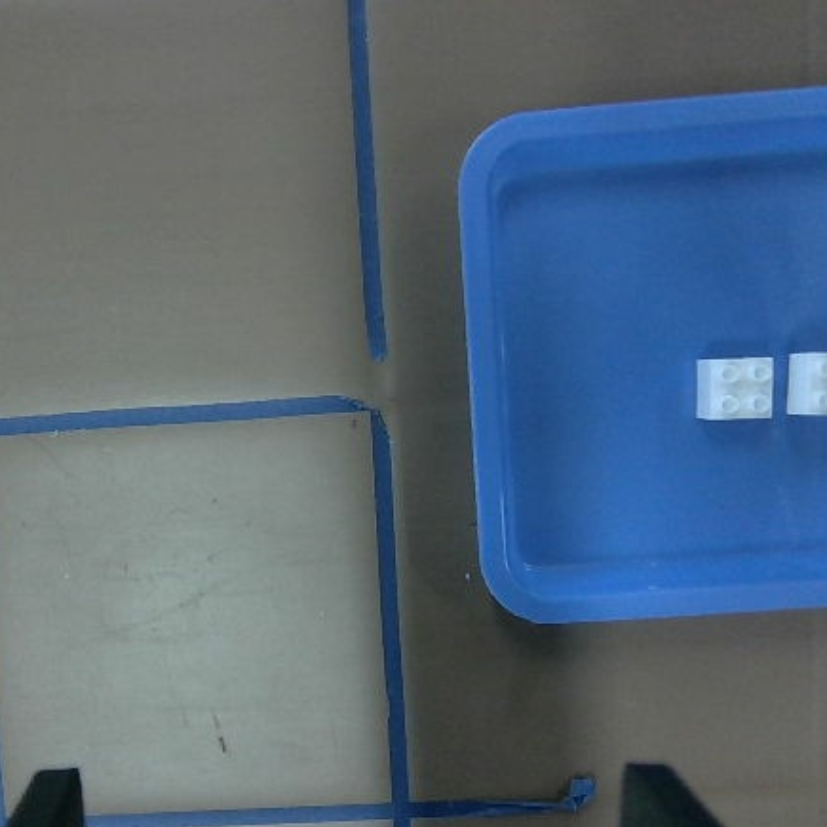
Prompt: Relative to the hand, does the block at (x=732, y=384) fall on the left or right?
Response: Right

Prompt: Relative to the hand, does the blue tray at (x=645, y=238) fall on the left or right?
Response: Right

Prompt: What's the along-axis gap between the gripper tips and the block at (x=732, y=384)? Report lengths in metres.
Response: 0.31 metres

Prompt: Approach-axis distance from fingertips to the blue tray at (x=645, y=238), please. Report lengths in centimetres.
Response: 34 centimetres

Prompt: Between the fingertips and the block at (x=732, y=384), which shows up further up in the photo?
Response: The block at (x=732, y=384)

